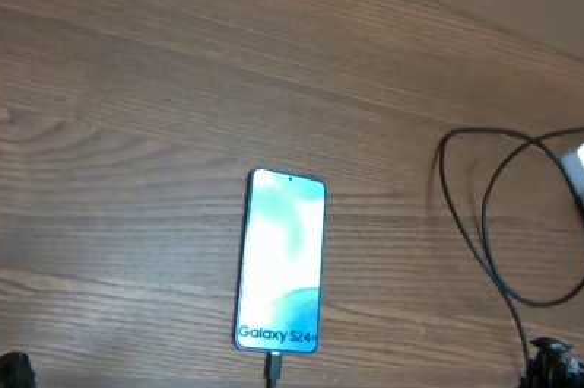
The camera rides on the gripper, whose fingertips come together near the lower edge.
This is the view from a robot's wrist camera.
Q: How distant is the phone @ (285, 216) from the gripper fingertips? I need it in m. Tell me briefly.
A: My estimate: 0.335 m.
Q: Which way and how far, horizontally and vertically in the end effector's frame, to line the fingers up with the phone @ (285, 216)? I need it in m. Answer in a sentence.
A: The gripper should go 0.018 m right and 0.121 m down.
